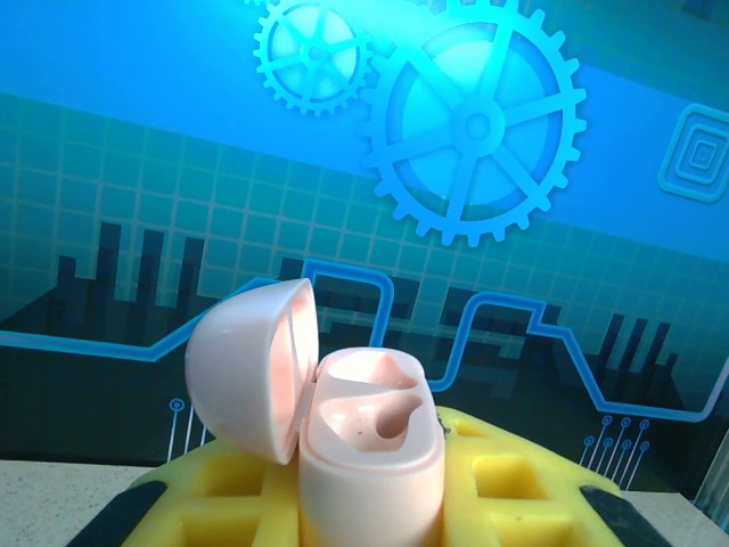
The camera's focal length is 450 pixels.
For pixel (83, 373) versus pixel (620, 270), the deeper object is pixel (620, 270).
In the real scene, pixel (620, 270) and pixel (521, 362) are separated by 19.1 cm, point to point.
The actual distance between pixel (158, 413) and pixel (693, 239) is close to 76.1 cm.
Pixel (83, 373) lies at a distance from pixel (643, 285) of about 74.4 cm.
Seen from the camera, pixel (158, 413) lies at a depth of 53.7 cm.
